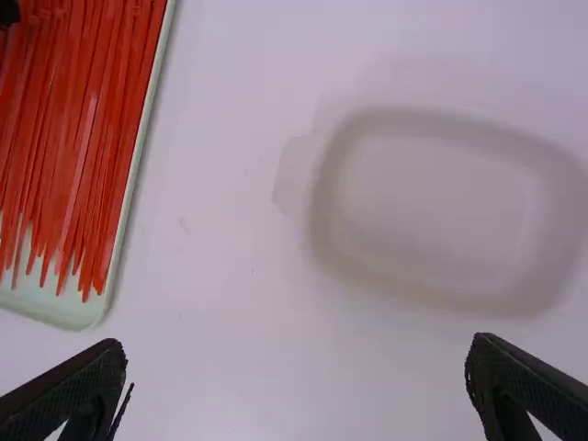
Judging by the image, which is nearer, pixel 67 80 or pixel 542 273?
pixel 542 273

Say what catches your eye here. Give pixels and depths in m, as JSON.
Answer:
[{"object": "container", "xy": [441, 207], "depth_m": 0.280}]

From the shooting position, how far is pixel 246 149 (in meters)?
0.308

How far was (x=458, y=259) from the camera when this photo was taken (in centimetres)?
27.8

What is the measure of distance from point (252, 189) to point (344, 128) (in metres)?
0.092

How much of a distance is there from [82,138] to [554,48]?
0.396 meters

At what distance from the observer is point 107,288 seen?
1.064ft

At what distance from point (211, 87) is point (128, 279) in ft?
0.615

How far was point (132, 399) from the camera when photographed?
327 millimetres

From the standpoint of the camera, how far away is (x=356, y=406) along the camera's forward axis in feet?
0.966

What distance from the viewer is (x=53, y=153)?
1.086 ft

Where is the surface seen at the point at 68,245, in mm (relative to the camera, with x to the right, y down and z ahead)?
(-211, 20, 332)

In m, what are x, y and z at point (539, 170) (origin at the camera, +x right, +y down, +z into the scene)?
(0.178, -0.040, 0.259)

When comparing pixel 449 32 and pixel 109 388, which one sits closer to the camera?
pixel 109 388

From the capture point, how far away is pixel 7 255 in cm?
34.4

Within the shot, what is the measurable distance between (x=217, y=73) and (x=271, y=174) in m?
0.101

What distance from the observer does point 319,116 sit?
11.73 inches

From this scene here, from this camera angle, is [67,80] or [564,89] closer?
[564,89]
